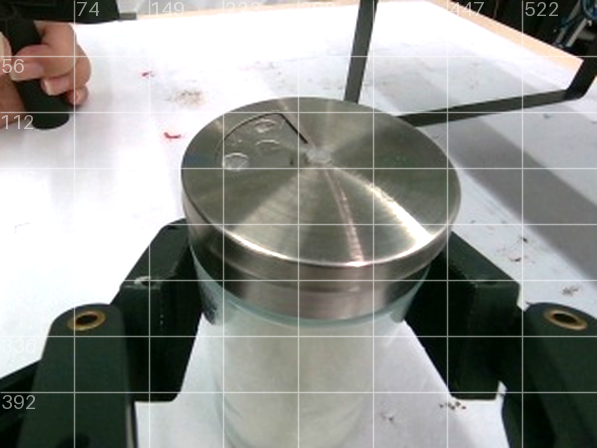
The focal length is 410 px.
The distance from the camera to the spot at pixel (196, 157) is 2.3 in.
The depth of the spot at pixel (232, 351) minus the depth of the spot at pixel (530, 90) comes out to -10.8 in.
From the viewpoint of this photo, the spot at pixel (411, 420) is 5.6 in away.
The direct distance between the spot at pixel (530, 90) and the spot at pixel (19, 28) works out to 14.4 in.
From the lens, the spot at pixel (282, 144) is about 2.5 in away.
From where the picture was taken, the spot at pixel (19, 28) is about 8.2 in away.
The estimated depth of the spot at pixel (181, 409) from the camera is 5.4 in.
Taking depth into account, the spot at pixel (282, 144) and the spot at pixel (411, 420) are 4.7 in apart.
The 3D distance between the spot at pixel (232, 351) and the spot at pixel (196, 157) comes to 1.3 in.
